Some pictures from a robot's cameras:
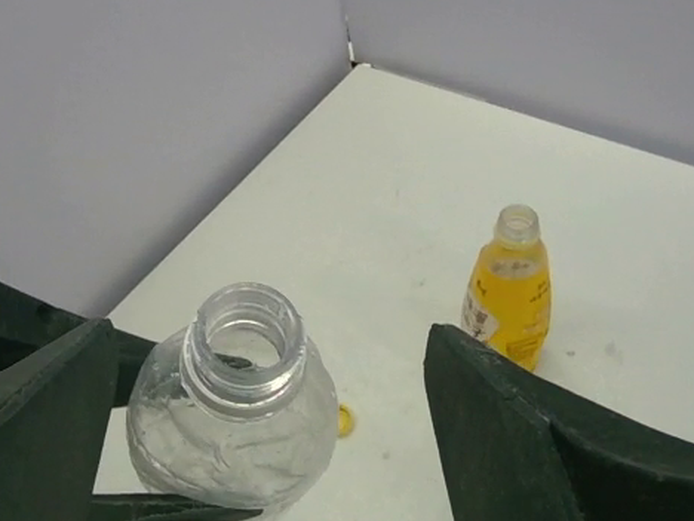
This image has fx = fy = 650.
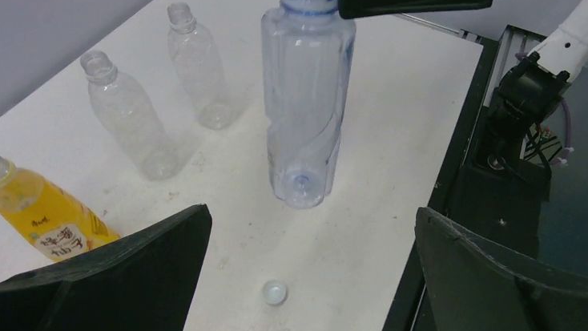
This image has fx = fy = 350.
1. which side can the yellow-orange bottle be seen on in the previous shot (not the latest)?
right
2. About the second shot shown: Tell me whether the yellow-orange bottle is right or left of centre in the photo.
left
